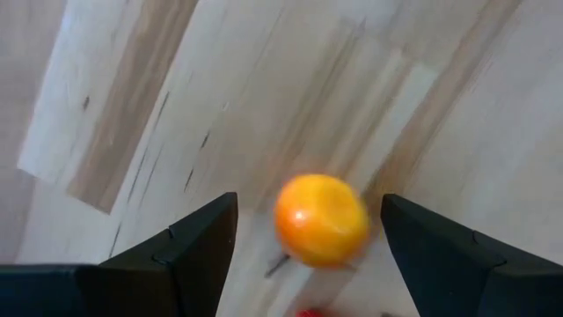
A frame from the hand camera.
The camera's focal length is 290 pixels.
What's the minimum gripper opening that fits around the small round orange fruit? Roughly is fine. Answer: 3cm
